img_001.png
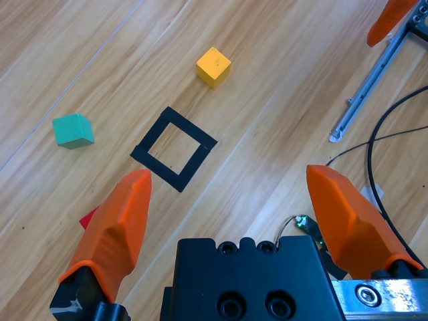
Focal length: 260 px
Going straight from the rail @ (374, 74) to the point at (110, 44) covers 45.5 centimetres.
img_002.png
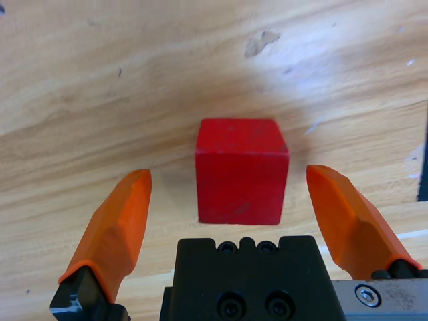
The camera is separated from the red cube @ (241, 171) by 11.1 centimetres.
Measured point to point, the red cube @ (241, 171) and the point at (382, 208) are 11.8 centimetres apart.
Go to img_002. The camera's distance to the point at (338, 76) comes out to 13.0 centimetres.
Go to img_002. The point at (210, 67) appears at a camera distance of 13.0 centimetres.
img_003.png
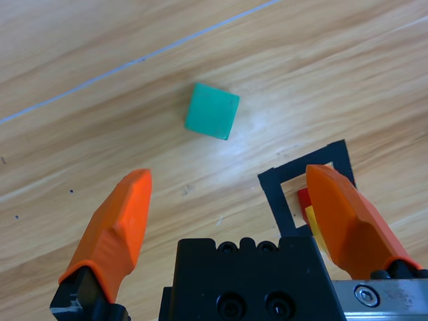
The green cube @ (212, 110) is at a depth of 22.5 centimetres.
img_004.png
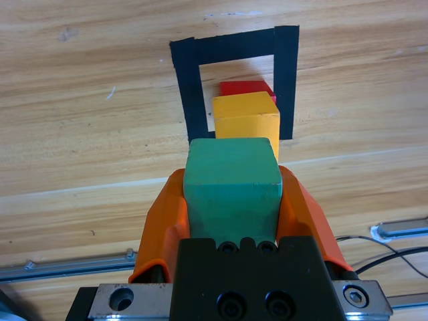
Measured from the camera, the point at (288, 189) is 11.2 centimetres away.
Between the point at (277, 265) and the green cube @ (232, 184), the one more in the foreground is the point at (277, 265).
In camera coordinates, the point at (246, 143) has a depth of 13.1 centimetres.
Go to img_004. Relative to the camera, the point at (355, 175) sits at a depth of 29.1 centimetres.
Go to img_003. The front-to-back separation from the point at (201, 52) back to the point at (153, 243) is 5.4 centimetres.
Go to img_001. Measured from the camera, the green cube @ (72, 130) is 38.7 centimetres away.
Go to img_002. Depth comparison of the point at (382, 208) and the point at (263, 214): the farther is the point at (382, 208).
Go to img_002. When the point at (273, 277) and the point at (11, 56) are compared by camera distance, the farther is the point at (11, 56).
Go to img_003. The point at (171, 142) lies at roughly 27.1 centimetres from the camera.
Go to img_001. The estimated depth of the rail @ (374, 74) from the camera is 44.4 centimetres.
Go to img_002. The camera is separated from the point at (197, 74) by 13.2 centimetres.
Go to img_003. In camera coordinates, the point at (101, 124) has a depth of 26.0 centimetres.
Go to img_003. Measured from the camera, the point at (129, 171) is 27.5 centimetres away.
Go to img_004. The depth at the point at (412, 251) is 36.8 centimetres.
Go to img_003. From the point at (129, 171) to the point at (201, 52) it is 13.9 centimetres.
